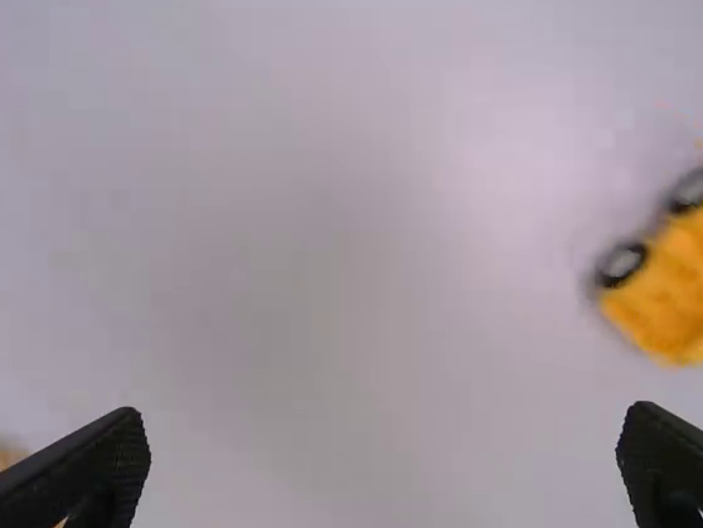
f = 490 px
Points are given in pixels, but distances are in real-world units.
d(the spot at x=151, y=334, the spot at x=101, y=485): 20.2 centimetres.
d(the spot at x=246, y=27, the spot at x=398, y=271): 14.2 centimetres.
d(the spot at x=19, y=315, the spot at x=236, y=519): 16.7 centimetres.
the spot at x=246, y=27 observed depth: 23.9 centimetres.
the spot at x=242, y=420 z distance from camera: 27.9 centimetres.
